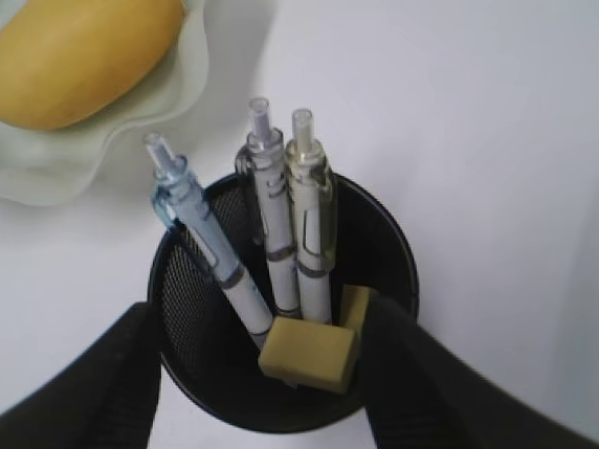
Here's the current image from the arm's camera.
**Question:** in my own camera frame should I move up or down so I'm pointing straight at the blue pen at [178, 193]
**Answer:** up

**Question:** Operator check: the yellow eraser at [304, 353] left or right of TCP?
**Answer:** right

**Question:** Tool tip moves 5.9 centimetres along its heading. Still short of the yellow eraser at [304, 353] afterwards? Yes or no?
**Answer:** No.

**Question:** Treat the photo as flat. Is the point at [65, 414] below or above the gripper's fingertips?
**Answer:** Below.

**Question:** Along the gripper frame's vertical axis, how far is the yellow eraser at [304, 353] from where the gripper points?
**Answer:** Down: 3.0 centimetres.

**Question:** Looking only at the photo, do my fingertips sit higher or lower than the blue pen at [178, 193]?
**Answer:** Lower.

